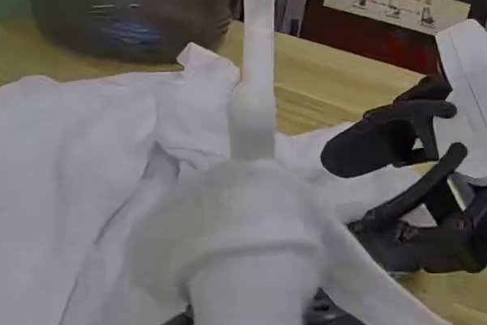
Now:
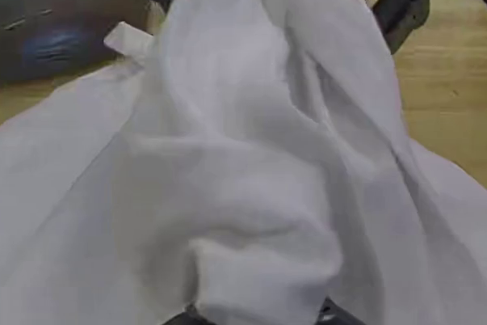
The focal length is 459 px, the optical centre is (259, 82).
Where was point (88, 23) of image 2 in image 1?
[166, 28]
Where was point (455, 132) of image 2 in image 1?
hidden
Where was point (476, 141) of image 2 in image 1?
hidden
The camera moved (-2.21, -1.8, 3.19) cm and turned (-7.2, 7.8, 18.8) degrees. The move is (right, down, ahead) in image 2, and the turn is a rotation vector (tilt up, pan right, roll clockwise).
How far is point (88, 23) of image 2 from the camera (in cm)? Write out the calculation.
In image 1: (166, 28)
Lens distortion: too large to triangulate
Estimated depth ≈ 49.5 cm
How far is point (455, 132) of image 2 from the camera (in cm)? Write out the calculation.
In image 1: hidden, so can't triangulate
Estimated depth ≈ 34.8 cm
